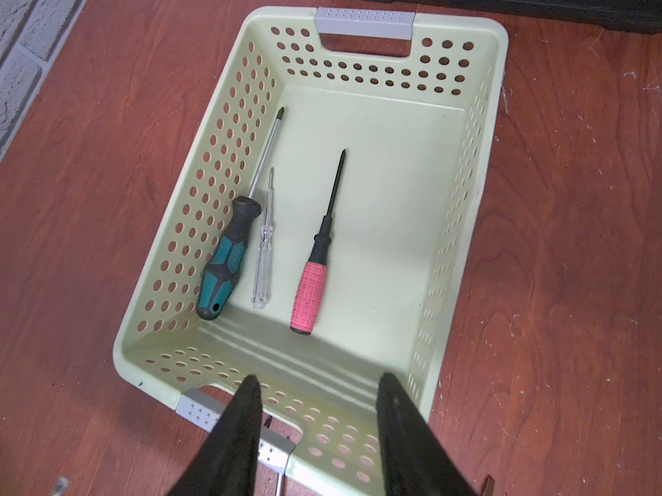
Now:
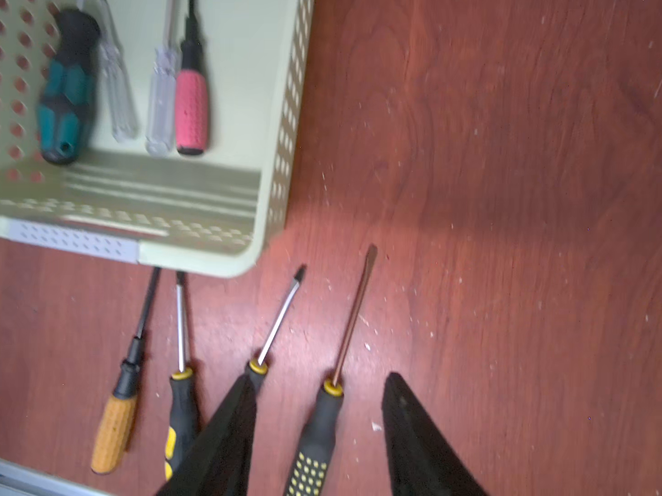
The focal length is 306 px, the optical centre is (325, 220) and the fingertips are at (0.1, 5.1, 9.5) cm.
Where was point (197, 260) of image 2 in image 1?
[332, 487]
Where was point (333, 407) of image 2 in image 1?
out of view
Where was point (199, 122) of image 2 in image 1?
[313, 308]
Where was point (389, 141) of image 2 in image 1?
[511, 365]
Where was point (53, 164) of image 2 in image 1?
[202, 319]
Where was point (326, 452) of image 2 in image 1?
out of view
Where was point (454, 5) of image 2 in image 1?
[579, 250]
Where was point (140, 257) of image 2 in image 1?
[287, 471]
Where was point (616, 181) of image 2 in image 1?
out of view
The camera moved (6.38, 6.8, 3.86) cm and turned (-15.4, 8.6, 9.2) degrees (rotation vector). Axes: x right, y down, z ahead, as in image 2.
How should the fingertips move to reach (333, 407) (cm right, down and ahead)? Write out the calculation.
In image 1: out of view, so can't triangulate
Depth by eye ~ 21.5 cm
Right of the camera ~ 0.6 cm
Down from the camera ~ 12.3 cm
From the fingertips = (right, down, depth) - fingertips = (0.6, 12.3, 21.5) - (0.1, 5.1, 9.5) = (0.5, 7.2, 12.0) cm
Between the fingers? no
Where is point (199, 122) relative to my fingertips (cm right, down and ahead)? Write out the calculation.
In image 1: (313, 308)
Lens distortion: small, but non-square pixels can throw off triangulation
Depth by eye ~ 21.9 cm
Right of the camera ~ -9.0 cm
Down from the camera ~ -6.5 cm
From the fingertips = (right, down, depth) - fingertips = (-9.0, -6.5, 21.9) - (0.1, 5.1, 9.5) = (-9.1, -11.6, 12.4) cm
Between the fingers? no
